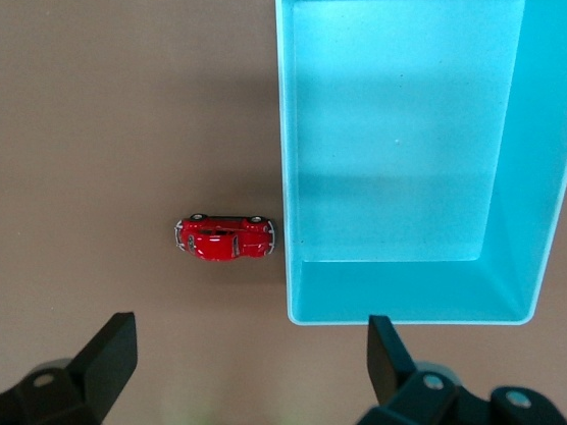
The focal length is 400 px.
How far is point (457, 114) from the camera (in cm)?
40.9
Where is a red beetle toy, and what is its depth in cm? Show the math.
Position in the image: (224, 236)
Edge pixels: (175, 236), (274, 240)
Size in pixels = sqrt((274 - 175)^2 + (240 - 236)^2) = 99 px
True size ≈ 11.6 cm
Distance from the camera = focal length * true size / size in pixels = 400 * 11.6 / 99 = 46.9 cm
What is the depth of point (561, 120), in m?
0.320
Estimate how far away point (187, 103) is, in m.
0.419
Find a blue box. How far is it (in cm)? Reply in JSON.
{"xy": [287, 140], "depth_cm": 33.9}
